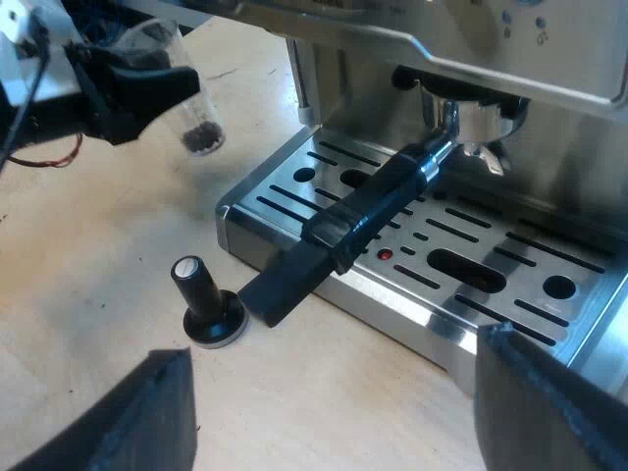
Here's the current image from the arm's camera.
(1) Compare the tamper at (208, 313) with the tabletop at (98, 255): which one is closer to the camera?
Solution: tamper
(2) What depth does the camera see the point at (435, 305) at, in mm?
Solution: 386
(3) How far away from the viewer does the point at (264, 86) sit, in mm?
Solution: 711
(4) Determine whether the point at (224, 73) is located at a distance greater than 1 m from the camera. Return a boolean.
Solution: false
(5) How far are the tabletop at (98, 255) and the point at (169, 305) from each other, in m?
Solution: 0.110
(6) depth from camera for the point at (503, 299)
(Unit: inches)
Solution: 14.9
